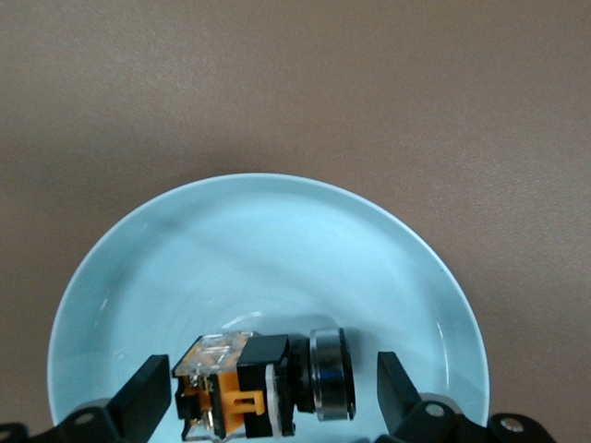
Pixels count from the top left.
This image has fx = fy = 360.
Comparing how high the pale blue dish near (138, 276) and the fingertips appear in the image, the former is higher.
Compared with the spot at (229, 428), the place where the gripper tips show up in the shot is higher.
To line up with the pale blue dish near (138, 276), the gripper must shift left.
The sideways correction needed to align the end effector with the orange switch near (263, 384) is 0.002 m left.
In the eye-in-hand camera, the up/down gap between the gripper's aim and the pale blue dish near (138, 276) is 0.039 m up.
